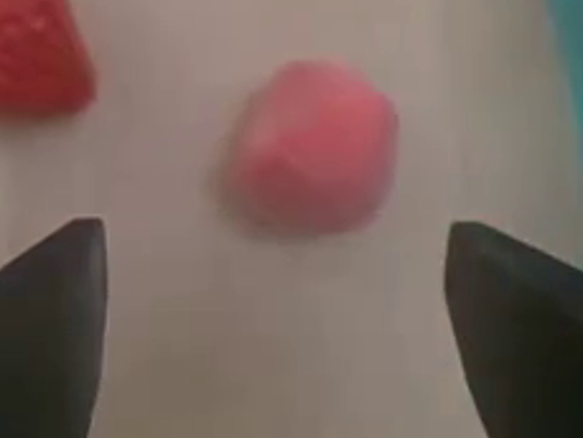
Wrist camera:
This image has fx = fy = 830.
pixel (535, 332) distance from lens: 9 cm.
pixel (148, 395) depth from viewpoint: 15 cm.
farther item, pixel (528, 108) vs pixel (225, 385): Pixel (528, 108).
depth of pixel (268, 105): 15 cm.
